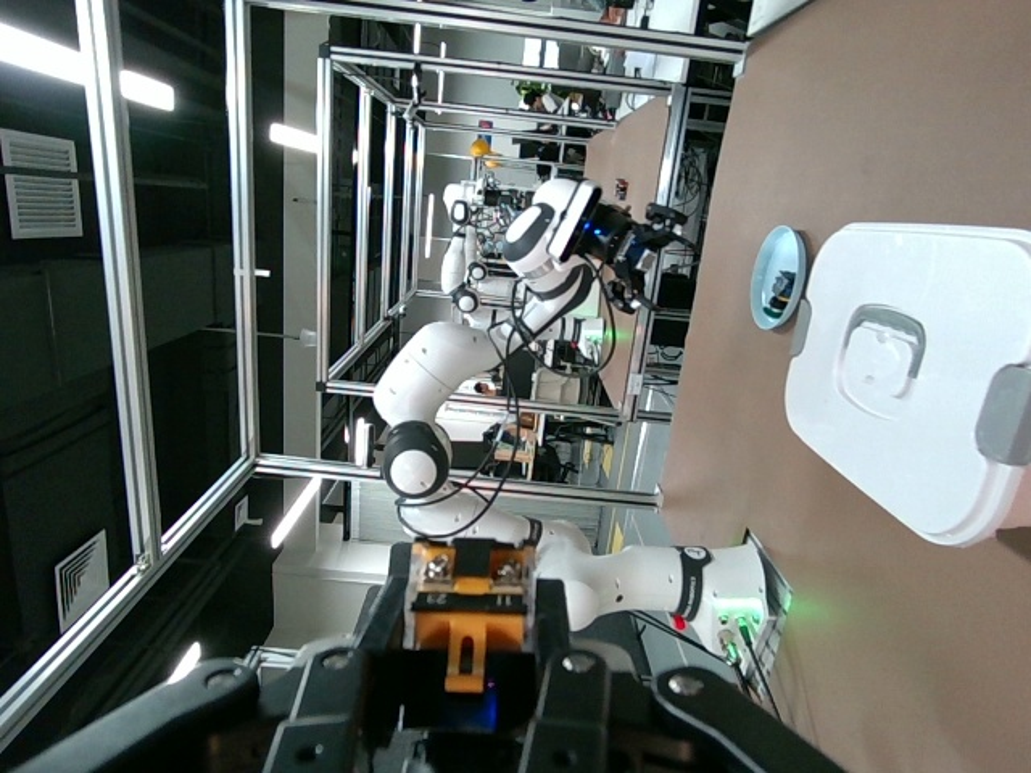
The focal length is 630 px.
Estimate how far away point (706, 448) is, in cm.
145.6
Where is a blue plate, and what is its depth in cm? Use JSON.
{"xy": [778, 279], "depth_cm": 108.7}
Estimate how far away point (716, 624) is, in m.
1.035
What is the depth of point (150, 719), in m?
0.100
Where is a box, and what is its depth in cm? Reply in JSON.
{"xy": [919, 371], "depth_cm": 51.2}
